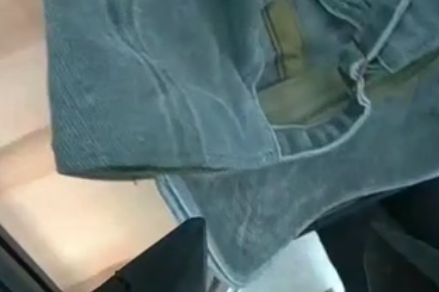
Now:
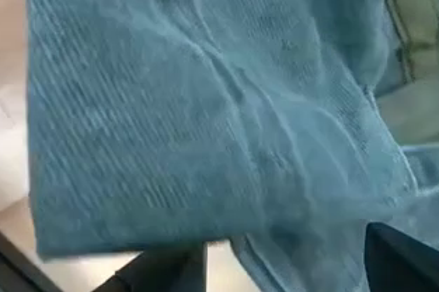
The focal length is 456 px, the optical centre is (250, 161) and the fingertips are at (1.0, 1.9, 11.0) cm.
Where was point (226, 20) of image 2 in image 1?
[155, 36]
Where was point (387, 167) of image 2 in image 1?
[259, 137]
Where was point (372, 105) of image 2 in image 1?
[253, 96]
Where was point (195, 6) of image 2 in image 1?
[136, 27]
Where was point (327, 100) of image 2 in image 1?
[221, 92]
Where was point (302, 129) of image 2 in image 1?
[203, 110]
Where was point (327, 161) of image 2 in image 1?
[218, 130]
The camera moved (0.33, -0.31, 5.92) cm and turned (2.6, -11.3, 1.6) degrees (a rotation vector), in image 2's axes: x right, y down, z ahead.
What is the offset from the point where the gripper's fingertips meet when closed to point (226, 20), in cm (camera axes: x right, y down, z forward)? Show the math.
In image 1: (155, 36)
Lens distortion: small
Without the rotation = (155, 36) rotated by (-2.6, 11.3, -1.6) degrees = (244, 62)
Shift in y = 62 - 20 = 42 px
Pixels from centre = 62 - 161 = -99 px
Depth = (focal length · move down - pixels from centre · move ahead) / shift = (456 · (-0.31) - (-99) · 5.92) / 42 = (-141.36 - (-586.08)) / 42 = 444.72 / 42 = 10.6 cm
Right of the camera = (x - centre x) · depth / focal length = (226 - 250) · 10.6 / 456 = -0.6 cm
Down from the camera = (y - centre y) · depth / focal length = (20 - 161) · 10.6 / 456 = -3.3 cm
Offset = (right, down, depth) - fingertips = (-0.6, -3.3, 10.6) - (1.0, 1.9, 11.0) = (-1.6, -5.2, -0.4) cm
Would the fingertips close on that exact spot? no
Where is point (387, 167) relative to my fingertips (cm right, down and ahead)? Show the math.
In image 1: (259, 137)
Lens distortion: small
Without the rotation = (259, 137) rotated by (-2.6, 11.3, -1.6) degrees = (350, 156)
Shift in x = 350 - 387 = -37 px
Pixels from centre = 350 - 250 = 100 px
Depth = (focal length · move right - pixels from centre · move ahead) / shift = (456 · 0.33 - 100 · 5.92) / (-37) = (150.48 - 592) / (-37) = -441.52 / (-37) = 11.9 cm
Right of the camera = (x - centre x) · depth / focal length = (387 - 250) · 11.9 / 456 = 3.6 cm
Down from the camera = (y - centre y) · depth / focal length = (167 - 161) · 11.9 / 456 = 0.2 cm
Offset = (right, down, depth) - fingertips = (3.6, 0.2, 11.9) - (1.0, 1.9, 11.0) = (2.6, -1.7, 0.9) cm
Would the fingertips close on that exact spot? maybe
